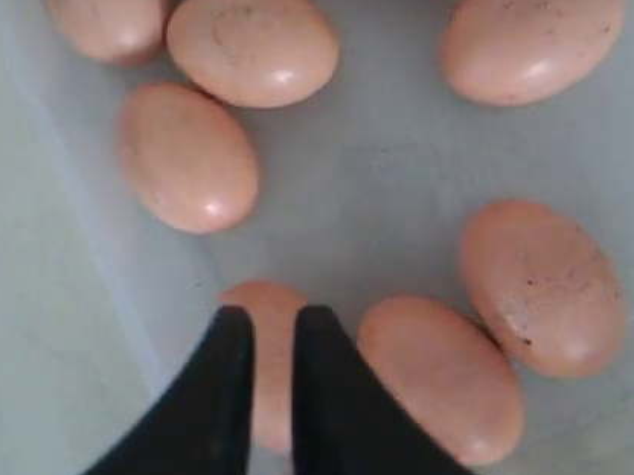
<question>distance from camera to the spot at pixel (61, 283)?</question>
<answer>Roughly 29.0 centimeters.</answer>
<question>If I'm looking through this camera, how far away is the spot at pixel (95, 149)?</question>
<answer>Its depth is about 28.4 centimeters.</answer>
<question>How far apart are the spot at pixel (308, 26) and the spot at pixel (211, 159) in real space, point to point?</question>
<answer>I'd say 5.3 centimeters.</answer>
<question>The spot at pixel (425, 390): less than 40 centimeters from camera? (Y/N)</question>
<answer>Y</answer>
<question>Estimate how far from the lens the spot at pixel (0, 273) is.</question>
<answer>29.2 centimeters or so.</answer>
